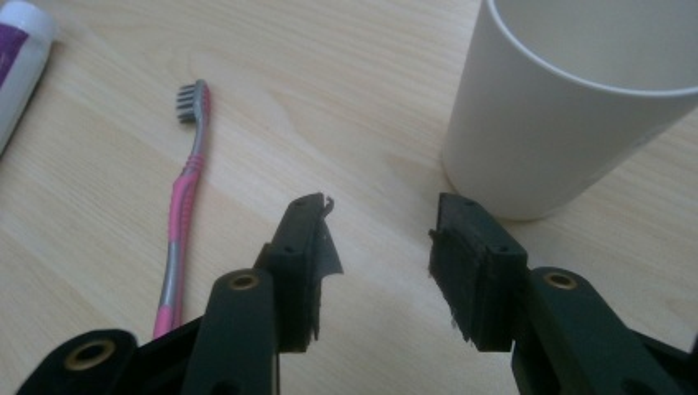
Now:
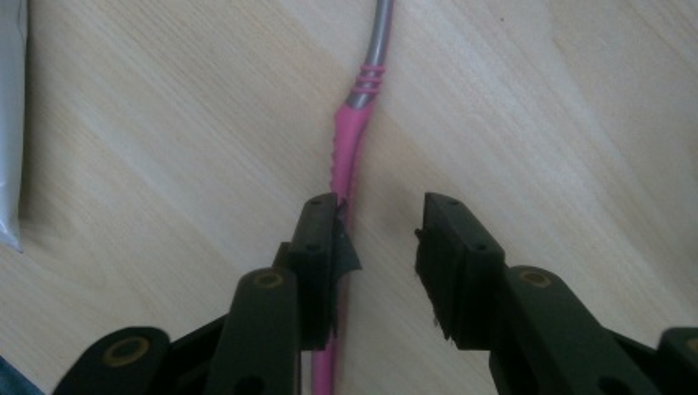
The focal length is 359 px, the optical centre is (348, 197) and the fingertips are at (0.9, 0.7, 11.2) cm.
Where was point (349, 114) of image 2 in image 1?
[182, 182]
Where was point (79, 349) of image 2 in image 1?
out of view
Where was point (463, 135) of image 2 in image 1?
[257, 185]
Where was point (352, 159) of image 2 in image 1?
[182, 203]
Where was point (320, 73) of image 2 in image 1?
[167, 170]
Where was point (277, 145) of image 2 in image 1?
[141, 216]
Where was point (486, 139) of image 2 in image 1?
[271, 183]
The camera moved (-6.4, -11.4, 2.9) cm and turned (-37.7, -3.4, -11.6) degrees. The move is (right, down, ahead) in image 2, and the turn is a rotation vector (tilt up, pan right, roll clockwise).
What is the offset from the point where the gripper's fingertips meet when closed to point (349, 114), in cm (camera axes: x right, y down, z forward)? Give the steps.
Same point in image 1: (182, 182)
Lens distortion: small
Without the rotation = (182, 182) rotated by (37.7, 3.4, 11.6) degrees = (194, -147)
Shift in y = -147 - 114 = -261 px
Pixels from centre = -147 - 197 = -344 px
Depth = (focal length * move down - pixels from centre * move ahead) / shift = (359 * (-11.4) - (-344) * 2.9) / (-261) = (-4092.6 - (-997.6)) / (-261) = -3095 / (-261) = 11.9 cm
Right of the camera = (x - centre x) * depth / focal length = (349 - 348) * 11.9 / 359 = 0.0 cm
Down from the camera = (y - centre y) * depth / focal length = (114 - 197) * 11.9 / 359 = -2.8 cm
From the fingertips = (right, down, depth) - fingertips = (0.0, -2.8, 11.9) - (0.9, 0.7, 11.2) = (-0.9, -3.5, 0.7) cm
Between the fingers? no
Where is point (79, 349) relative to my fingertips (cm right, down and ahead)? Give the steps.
Same point in image 1: out of view, so can't triangulate
Estimated depth: about 15.6 cm
Right of the camera = (x - centre x) * depth / focal length = (79 - 348) * 15.6 / 359 = -11.7 cm
Down from the camera = (y - centre y) * depth / focal length = (349 - 197) * 15.6 / 359 = 6.6 cm
From the fingertips = (right, down, depth) - fingertips = (-11.7, 6.6, 15.6) - (0.9, 0.7, 11.2) = (-12.6, 5.9, 4.4) cm
Between the fingers? no
